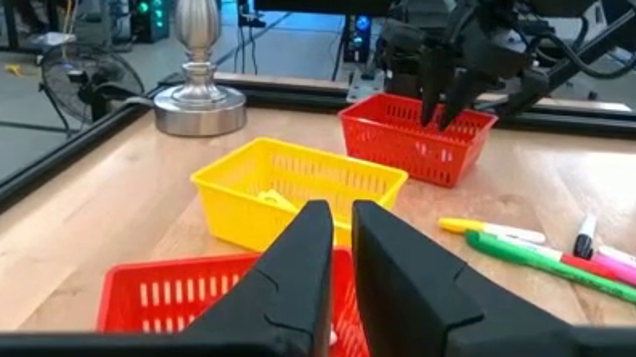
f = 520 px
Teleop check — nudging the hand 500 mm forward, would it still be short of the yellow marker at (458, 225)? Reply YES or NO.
NO
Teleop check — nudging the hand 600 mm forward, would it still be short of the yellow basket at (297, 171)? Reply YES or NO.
NO
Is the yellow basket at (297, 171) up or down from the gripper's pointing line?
down
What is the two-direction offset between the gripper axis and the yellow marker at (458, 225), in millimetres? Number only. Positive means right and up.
(145, -187)
